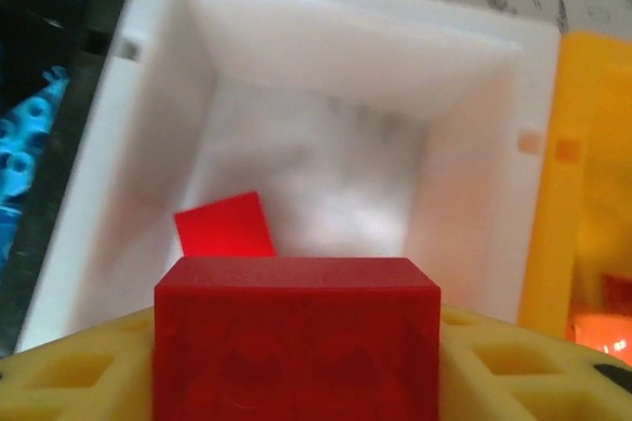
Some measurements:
Question: how far is the red brick @ [297, 334] away from the gripper tips
(Unit: inches)
Answer: 1.1

Question: How far is the fingertip position from the white bin @ [481, 172], in inches?
Answer: 3.0

